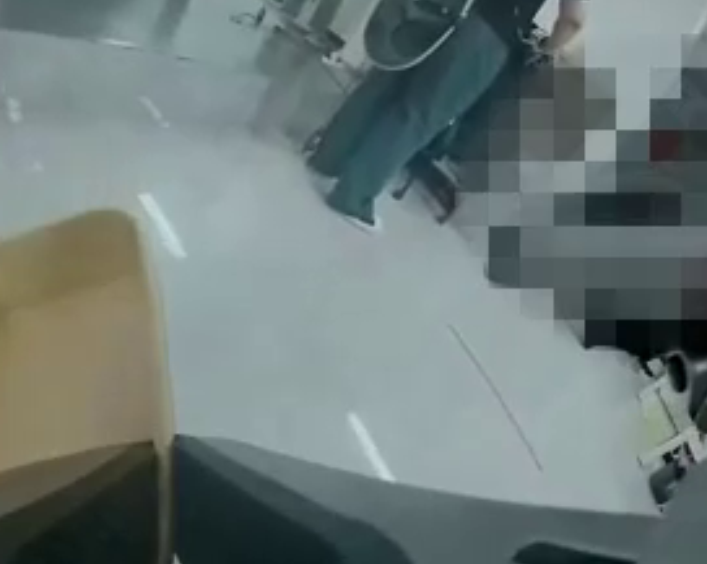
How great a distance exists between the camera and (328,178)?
2.023m

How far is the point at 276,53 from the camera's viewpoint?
2.025 metres

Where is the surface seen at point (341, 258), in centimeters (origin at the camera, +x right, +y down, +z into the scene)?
(-4.4, -9.2, 162.3)

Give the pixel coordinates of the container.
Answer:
[19,357]

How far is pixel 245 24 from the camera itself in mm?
2123

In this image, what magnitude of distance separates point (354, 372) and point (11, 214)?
1.100 metres

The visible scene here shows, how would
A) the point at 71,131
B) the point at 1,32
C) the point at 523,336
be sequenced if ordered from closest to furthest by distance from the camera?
the point at 1,32 → the point at 71,131 → the point at 523,336

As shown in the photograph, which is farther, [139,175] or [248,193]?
[248,193]

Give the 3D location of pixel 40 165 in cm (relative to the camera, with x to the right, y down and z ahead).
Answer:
(-87.3, -34.0, 84.0)

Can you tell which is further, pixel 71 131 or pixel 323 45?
pixel 323 45

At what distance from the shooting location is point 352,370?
1.266m

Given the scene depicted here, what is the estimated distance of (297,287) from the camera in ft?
4.329

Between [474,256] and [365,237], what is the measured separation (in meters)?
1.159

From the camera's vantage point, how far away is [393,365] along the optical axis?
1.429 metres

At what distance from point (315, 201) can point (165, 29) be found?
1.011 m

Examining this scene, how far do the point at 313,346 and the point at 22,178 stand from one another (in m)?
1.001

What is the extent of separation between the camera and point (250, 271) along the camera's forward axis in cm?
120.7

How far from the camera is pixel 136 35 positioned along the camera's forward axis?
112.3 cm
